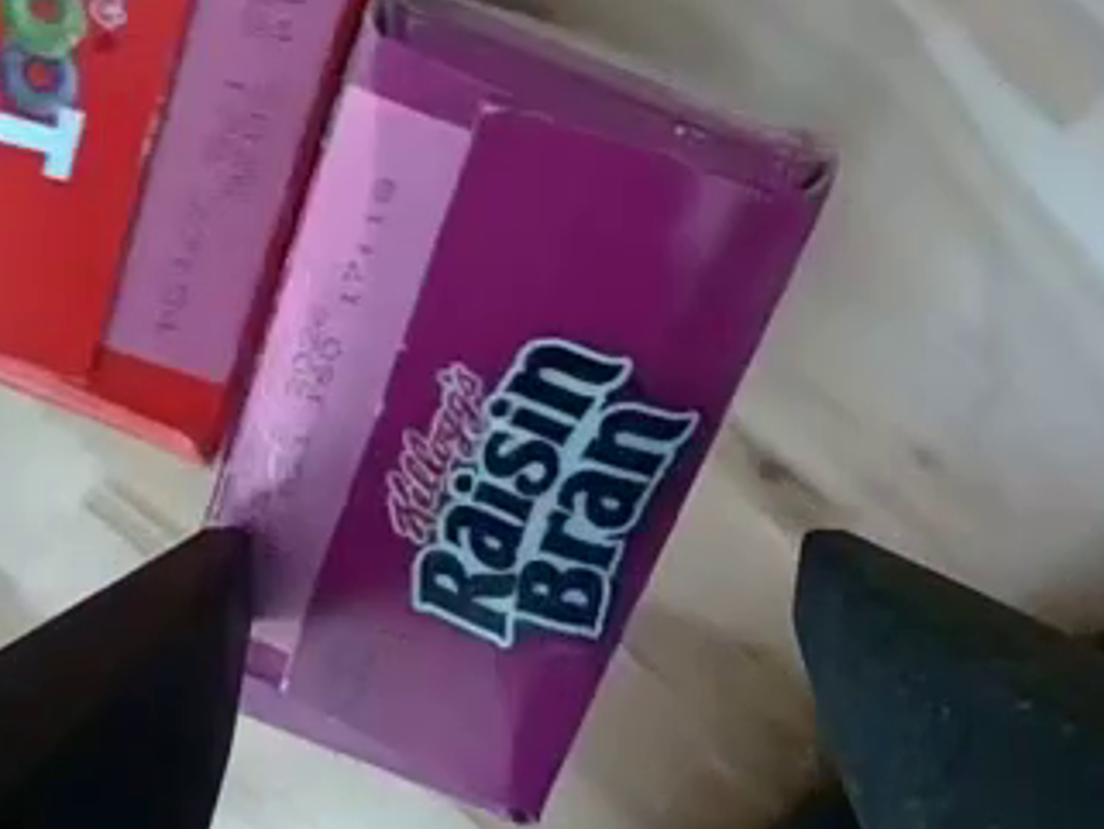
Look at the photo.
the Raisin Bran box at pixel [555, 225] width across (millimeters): 38
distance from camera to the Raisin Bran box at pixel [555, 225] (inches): 3.5
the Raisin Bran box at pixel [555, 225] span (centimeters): 6.6
